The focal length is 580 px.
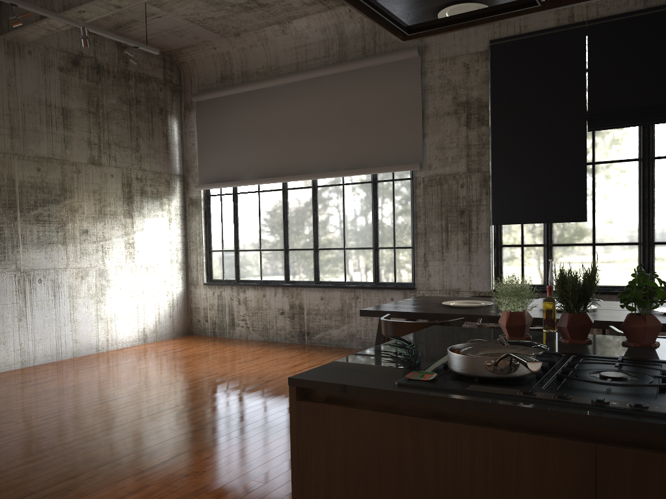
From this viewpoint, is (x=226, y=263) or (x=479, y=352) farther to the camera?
(x=226, y=263)

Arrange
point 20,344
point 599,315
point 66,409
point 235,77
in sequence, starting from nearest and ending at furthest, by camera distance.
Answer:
point 599,315 → point 66,409 → point 20,344 → point 235,77

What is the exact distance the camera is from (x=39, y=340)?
8.49 metres

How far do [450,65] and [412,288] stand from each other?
3.24 m

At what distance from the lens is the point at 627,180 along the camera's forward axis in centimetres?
718

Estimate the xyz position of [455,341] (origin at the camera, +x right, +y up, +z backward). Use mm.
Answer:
(512, -306, -2406)

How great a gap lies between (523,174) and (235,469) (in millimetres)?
5491

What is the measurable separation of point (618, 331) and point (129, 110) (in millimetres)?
8515

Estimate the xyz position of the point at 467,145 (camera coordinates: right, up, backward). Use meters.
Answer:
(1.90, 1.73, -8.10)

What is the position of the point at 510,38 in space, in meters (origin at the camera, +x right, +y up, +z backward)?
(2.37, 3.08, -7.73)

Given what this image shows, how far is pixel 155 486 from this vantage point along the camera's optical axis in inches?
159

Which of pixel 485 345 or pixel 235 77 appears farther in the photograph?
pixel 235 77

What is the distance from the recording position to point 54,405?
6.25 m

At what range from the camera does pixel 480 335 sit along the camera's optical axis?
2541mm

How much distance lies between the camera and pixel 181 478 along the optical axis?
4.19m

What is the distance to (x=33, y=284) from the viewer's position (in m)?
8.40

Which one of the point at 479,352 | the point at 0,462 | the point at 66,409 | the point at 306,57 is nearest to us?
the point at 479,352

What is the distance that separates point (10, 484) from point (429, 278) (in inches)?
232

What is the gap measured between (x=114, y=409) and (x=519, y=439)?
17.9 ft

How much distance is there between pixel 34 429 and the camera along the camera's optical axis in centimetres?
542

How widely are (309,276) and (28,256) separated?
4250 millimetres

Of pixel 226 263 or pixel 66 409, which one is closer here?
pixel 66 409

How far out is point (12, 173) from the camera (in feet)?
26.7
